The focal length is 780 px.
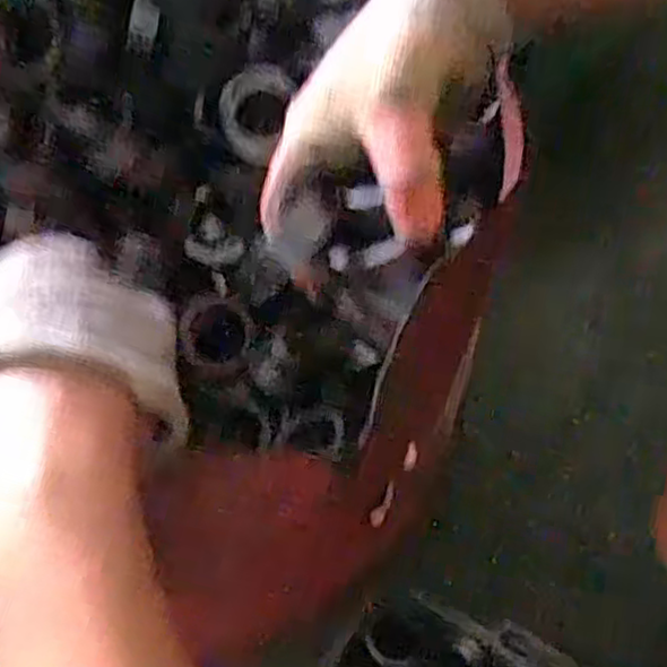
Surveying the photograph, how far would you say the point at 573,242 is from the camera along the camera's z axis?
0.497m

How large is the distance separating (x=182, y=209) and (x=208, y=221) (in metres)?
0.018

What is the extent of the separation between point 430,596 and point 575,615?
0.115 m

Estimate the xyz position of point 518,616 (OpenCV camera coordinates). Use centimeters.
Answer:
(14.6, 22.4, 58.5)

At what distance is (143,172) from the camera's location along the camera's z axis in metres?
0.538

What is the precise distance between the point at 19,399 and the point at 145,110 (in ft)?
1.104

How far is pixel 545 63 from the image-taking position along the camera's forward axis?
40.7cm

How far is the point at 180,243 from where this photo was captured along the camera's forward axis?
0.552m

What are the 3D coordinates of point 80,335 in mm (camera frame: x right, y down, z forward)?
(-76, 2, 249)

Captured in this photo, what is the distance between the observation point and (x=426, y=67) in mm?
312

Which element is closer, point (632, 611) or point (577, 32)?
point (577, 32)

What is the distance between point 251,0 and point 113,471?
0.396 metres

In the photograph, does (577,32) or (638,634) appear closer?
(577,32)

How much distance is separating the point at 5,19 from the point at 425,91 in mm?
298

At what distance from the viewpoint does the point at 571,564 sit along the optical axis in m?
0.586

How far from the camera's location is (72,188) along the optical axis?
518 mm

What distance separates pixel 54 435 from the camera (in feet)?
0.721

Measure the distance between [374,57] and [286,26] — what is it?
23.5 centimetres

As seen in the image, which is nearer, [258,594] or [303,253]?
[303,253]

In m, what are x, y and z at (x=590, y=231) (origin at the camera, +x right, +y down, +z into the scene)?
(0.163, -0.063, 0.487)

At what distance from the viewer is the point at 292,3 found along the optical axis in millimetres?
531

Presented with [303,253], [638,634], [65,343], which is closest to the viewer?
[65,343]

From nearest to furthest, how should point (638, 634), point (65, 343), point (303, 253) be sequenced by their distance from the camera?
point (65, 343) → point (303, 253) → point (638, 634)
